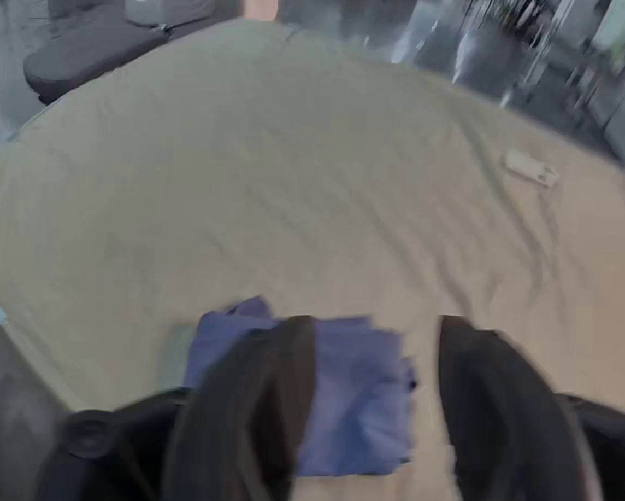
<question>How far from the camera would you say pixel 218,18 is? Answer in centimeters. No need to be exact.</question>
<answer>Pixel 218,18 sits about 212 centimetres away.</answer>
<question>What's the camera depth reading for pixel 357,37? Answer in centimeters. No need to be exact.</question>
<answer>The camera is 233 centimetres from pixel 357,37.</answer>
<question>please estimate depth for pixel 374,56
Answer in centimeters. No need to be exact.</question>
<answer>I'd say 86 centimetres.</answer>
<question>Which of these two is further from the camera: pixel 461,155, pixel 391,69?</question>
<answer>I'd go with pixel 391,69.</answer>
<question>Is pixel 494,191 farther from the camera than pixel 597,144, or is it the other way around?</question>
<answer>Farther: pixel 597,144</answer>
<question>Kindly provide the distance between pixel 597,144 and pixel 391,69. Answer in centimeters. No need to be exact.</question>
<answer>Around 289 centimetres, point to point.</answer>
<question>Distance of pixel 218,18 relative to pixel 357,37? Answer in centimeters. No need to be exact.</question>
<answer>Somewhere around 128 centimetres.</answer>
